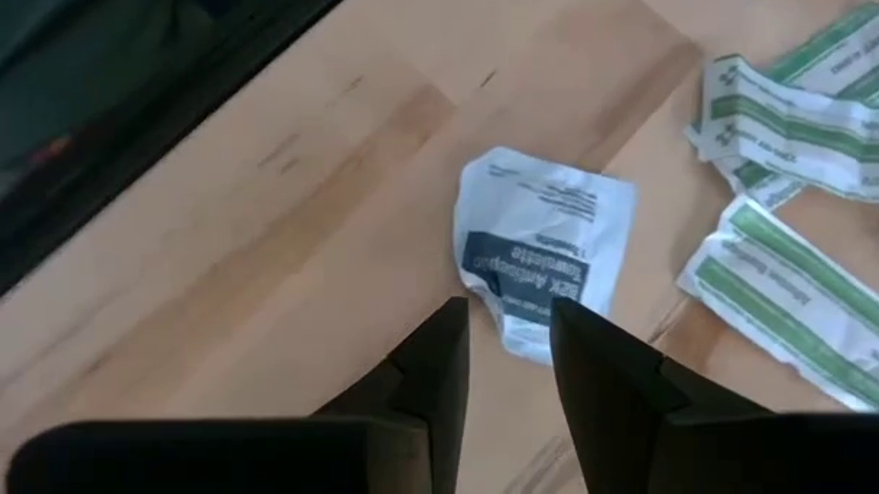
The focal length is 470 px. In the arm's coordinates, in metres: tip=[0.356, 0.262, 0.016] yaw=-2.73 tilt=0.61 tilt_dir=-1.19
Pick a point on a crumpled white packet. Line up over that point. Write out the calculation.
Crumpled white packet: at (542, 249)
Spot straight below the gripper: (509, 319)
Offset right in the image ≈ 0.009 m
Offset up in the image ≈ 0.019 m
Image right, in the arm's axes = (cos(yaw), sin(yaw)) = (cos(-2.73), sin(-2.73)) = (-0.916, -0.400)
Image up, in the arm's axes = (-sin(yaw), cos(yaw)) = (0.400, -0.916)
Move = offset right · image right + offset up · image up = 0.009 · (-0.916, -0.400) + 0.019 · (0.400, -0.916) = (-0.001, -0.021) m
Target = tip + move = (0.356, 0.262) + (-0.001, -0.021) = (0.355, 0.241) m
Distance to move = √((-0.001)² + (-0.021)²) = 0.021 m
Lined up before the move (within 0.02 m)? 0.021 ≥ 0.02, so no
